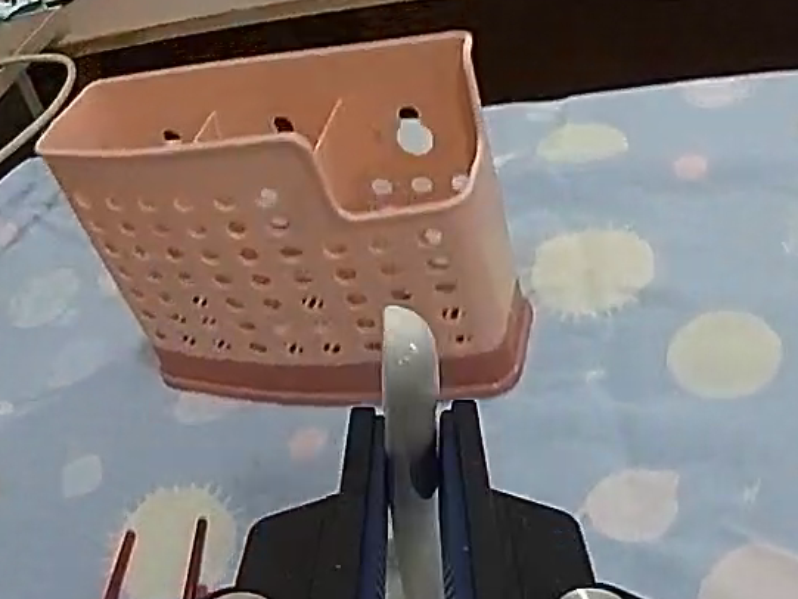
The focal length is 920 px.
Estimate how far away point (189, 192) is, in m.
0.358
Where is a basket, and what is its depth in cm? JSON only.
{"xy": [257, 208], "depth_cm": 35.6}
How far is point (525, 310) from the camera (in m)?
0.432
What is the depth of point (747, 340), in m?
0.388
